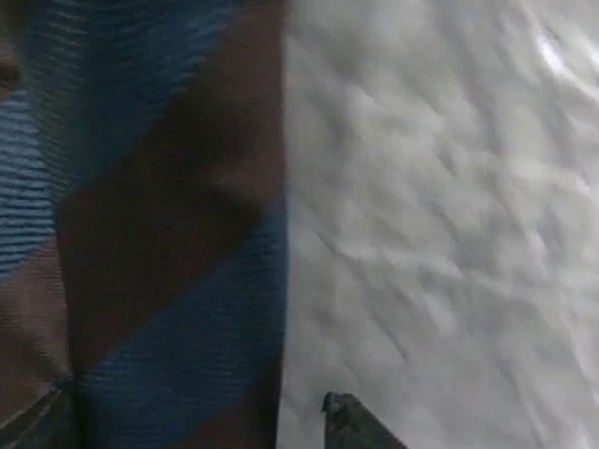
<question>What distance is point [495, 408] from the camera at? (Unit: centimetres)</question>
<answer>15.2 centimetres</answer>
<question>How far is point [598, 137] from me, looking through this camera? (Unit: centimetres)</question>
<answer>13.4 centimetres</answer>
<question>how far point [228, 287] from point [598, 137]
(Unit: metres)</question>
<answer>0.061 metres</answer>
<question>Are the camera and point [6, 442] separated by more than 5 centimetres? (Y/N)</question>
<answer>Y</answer>
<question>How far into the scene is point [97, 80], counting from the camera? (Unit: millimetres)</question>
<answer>126 millimetres</answer>
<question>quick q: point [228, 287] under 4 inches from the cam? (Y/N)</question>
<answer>N</answer>
